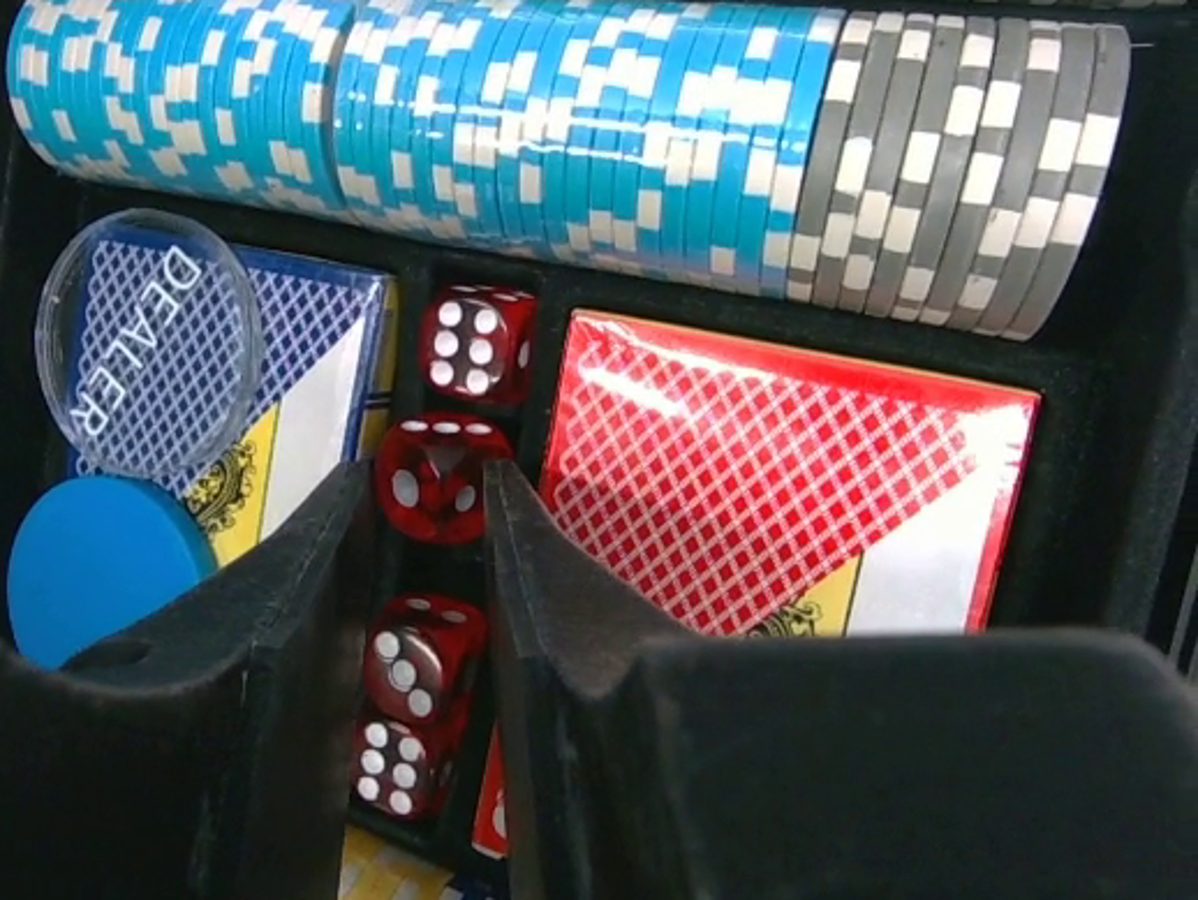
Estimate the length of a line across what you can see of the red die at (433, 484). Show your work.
Physical span ≈ 2.2 cm
Opposite edges: (413, 538), (459, 415)
Span in pixels = √((459 − 413)² + (538 − 415)²) = 131 px
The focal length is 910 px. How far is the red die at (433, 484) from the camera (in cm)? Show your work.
Distance from the camera = focal length × physical span ÷ span in pixels = 910 × 2.2 ÷ 131 = 15.3 cm
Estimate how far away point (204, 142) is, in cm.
14.8
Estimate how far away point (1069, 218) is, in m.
0.100
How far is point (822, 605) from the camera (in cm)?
12.8
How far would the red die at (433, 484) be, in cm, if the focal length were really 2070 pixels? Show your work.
Distance from the camera = focal length × physical span ÷ span in pixels = 2070 × 2.2 ÷ 131 = 34.8 cm
